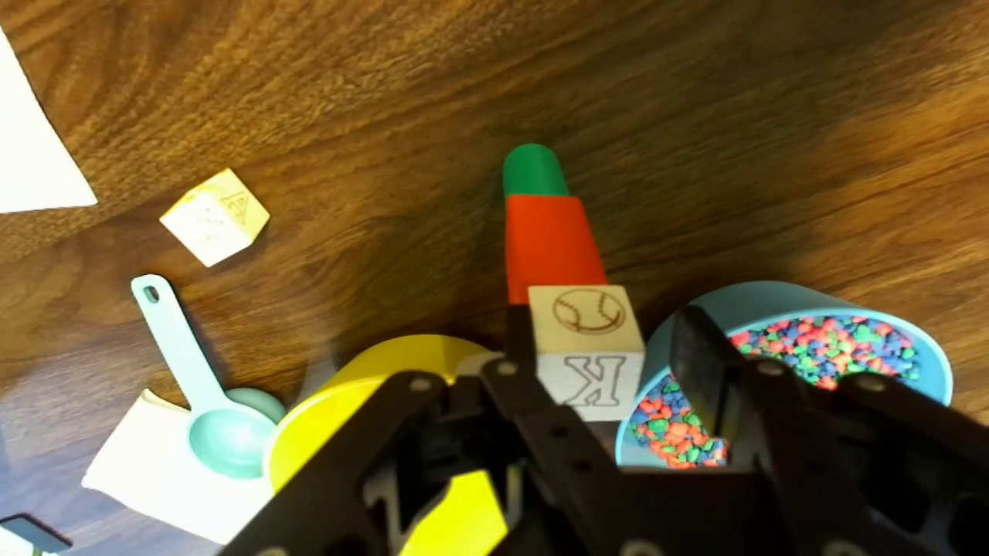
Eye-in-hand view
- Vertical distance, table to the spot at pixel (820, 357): 40 mm
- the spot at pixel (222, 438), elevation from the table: 25 mm
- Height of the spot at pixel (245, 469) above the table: 29 mm
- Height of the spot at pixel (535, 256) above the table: 104 mm
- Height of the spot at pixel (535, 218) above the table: 79 mm
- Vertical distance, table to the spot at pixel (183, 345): 18 mm
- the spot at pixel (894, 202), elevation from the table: 0 mm
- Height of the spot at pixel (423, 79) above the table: 0 mm
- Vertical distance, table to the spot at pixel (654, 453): 41 mm
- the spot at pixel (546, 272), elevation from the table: 113 mm
